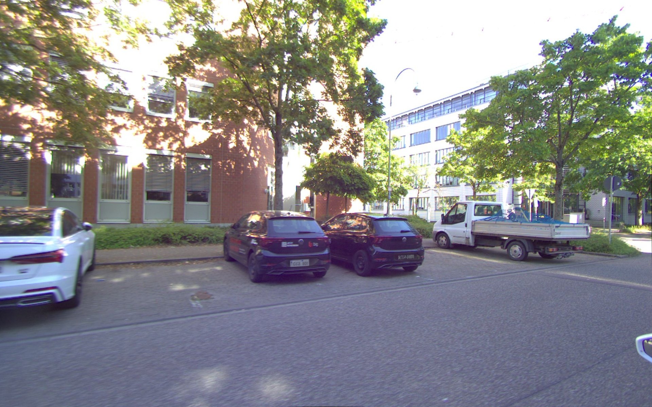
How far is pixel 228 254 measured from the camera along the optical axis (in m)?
9.01

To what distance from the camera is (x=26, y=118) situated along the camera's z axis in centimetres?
1331

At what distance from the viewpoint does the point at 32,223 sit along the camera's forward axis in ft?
14.3

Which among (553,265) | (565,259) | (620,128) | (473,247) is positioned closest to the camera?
(553,265)

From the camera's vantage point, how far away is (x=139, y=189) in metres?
15.4

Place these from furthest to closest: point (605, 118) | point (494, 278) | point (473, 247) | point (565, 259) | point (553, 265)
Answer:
point (605, 118) > point (473, 247) > point (565, 259) > point (553, 265) > point (494, 278)

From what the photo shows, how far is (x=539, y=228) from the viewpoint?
33.5 feet

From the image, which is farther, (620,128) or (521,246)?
(620,128)

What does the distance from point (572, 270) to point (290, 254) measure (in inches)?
300

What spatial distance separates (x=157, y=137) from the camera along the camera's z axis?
15.7m

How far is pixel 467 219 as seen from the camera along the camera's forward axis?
12620mm

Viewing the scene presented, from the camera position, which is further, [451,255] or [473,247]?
[473,247]

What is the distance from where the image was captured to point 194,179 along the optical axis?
16694mm

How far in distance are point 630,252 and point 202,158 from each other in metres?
18.9

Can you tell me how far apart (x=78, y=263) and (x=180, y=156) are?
38.1 ft

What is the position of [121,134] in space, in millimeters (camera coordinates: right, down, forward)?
(-9273, -3070, 14991)

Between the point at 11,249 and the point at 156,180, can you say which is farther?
the point at 156,180

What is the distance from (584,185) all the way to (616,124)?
21.4 meters

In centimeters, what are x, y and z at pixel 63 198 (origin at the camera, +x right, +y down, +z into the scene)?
(-1116, -30, 1409)

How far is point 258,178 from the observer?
18759 mm

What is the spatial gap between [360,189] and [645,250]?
1260 cm

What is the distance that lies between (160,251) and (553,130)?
18.9m

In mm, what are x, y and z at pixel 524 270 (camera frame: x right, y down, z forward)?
(5155, 1638, 8802)
